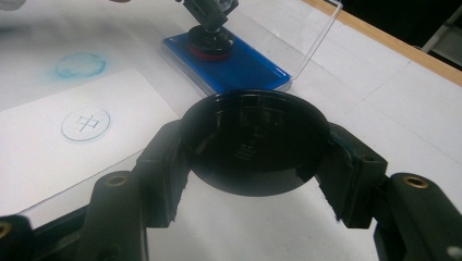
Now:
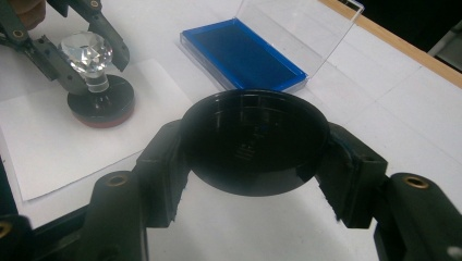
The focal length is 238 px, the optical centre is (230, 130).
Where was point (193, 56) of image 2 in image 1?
[174, 63]
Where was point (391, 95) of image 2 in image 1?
[381, 92]
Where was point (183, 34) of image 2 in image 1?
[164, 42]
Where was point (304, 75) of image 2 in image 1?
[288, 77]
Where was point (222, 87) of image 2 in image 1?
[205, 94]
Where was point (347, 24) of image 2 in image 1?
[328, 21]
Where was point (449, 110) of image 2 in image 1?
[441, 104]
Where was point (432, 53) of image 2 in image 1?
[426, 48]
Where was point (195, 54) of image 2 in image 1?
[176, 62]
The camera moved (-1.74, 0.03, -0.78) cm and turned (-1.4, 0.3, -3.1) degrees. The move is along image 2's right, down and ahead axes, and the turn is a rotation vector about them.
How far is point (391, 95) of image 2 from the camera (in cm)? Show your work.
Same point in image 1: (381, 92)
Lens distortion: small
Without the rotation = (381, 92) rotated by (1.4, -0.3, 3.1) degrees = (382, 94)
Parallax in x = 382 - 391 = -9 px, too small to triangulate
Depth by eye ≈ 29.9 cm
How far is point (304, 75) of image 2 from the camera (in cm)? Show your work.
Same point in image 1: (288, 77)
Lens distortion: small
Without the rotation = (288, 77) rotated by (1.4, -0.3, 3.1) degrees = (290, 74)
Parallax in x = 290 - 304 = -14 px
Pixels from centre = 290 - 230 = 60 px
Depth = (focal length * move right - pixels from centre * move ahead) / parallax = (238 * (-1.74) - 60 * (-0.78)) / (-14) = (-414.12 - (-46.8)) / (-14) = -367.32 / (-14) = 26.2 cm
